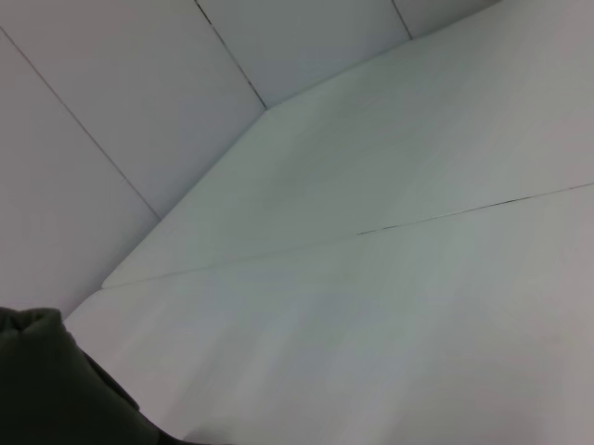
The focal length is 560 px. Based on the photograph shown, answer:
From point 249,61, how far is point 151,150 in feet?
1.040

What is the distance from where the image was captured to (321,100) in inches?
42.97

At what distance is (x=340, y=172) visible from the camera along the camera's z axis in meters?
0.738

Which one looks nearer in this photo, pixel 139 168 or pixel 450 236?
pixel 450 236

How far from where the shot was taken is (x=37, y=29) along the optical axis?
944 mm

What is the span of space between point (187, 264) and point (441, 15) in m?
0.630

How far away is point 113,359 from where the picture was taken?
0.664 meters

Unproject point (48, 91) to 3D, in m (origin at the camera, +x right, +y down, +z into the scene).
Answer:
(-0.423, -0.225, 0.950)

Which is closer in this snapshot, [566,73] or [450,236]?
[450,236]

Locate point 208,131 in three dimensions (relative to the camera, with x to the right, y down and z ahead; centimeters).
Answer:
(-19.8, -19.9, 118.6)

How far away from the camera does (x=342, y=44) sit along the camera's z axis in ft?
3.680

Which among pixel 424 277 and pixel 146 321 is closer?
pixel 424 277

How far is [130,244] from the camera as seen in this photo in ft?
3.382

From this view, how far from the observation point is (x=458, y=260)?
434 millimetres

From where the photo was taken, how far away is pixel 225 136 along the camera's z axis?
122.0 centimetres

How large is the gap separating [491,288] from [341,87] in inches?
30.08

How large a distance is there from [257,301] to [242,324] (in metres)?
0.033

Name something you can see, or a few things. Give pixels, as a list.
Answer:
- shirt (46, 390)
